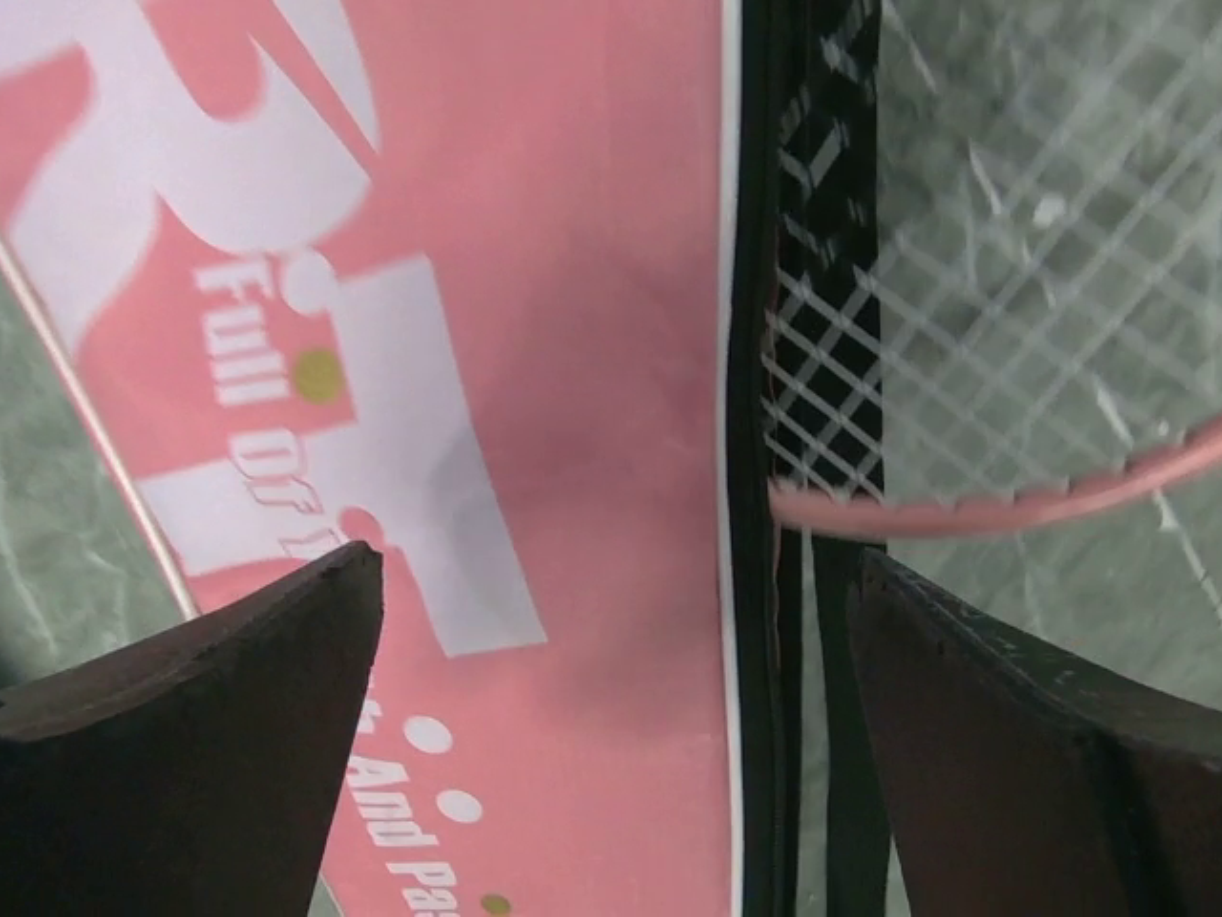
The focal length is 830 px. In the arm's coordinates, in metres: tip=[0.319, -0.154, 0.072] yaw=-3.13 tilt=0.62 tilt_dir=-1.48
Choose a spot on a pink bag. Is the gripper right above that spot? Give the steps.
Pink bag: at (356, 218)
Spot straight below the gripper: (634, 492)
Gap right in the picture ≈ -0.058 m
Gap up in the picture ≈ 0.060 m
Picture right, in the arm's axes = (cos(yaw), sin(yaw)) = (cos(-3.13), sin(-3.13)) = (-1.000, -0.012)
Picture up, in the arm's axes = (-sin(yaw), cos(yaw)) = (0.012, -1.000)
Move = gap right · picture right + gap up · picture up = -0.058 · (-1.000, -0.012) + 0.060 · (0.012, -1.000) = (0.059, -0.059) m
Goal = tip + move = (0.319, -0.154) + (0.059, -0.059) = (0.378, -0.213) m
Distance to move = √(0.059² + (-0.059)²) = 0.083 m
Lined up (within 0.02 m)? 0.083 ≥ 0.02, so no
